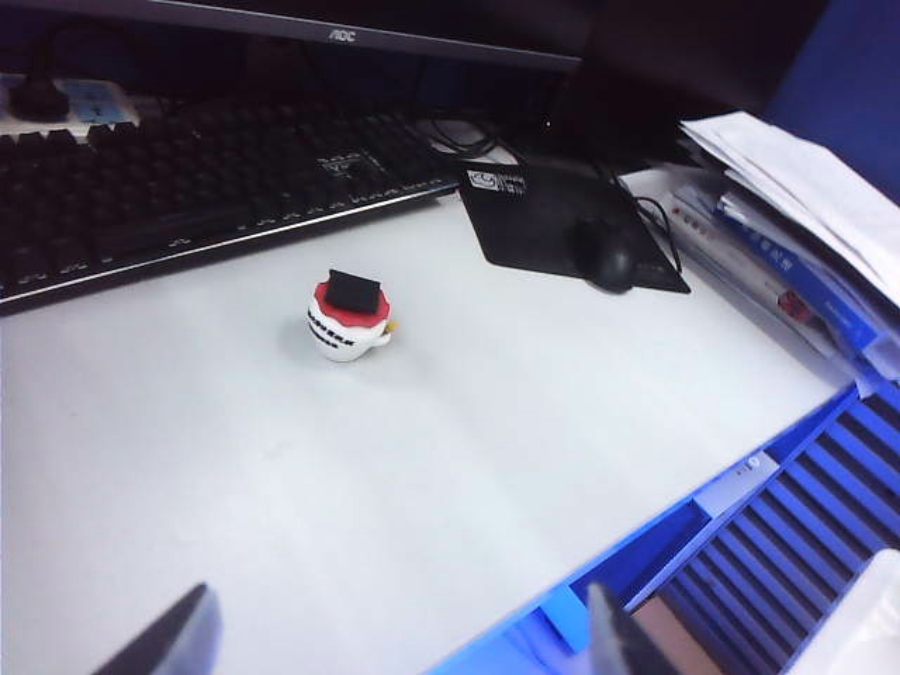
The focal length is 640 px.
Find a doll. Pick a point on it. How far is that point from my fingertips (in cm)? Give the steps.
Where the fingertips would meet: at (399, 595), depth ≈ 9.5 cm
Doll: at (348, 317), depth ≈ 41.3 cm
Ahead = object depth - fingertip depth = 41.3 - 9.5 = 31.8 cm
Right of the fingertips ≈ -6.5 cm
Down from the fingertips ≈ -5.2 cm
Straight-line distance = √(ahead² + right² + down²) = √(31.8² + (-6.5)² + (-5.2)²) = 32.9 cm
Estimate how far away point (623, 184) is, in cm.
83.8
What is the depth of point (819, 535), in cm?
101.1
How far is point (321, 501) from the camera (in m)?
0.364
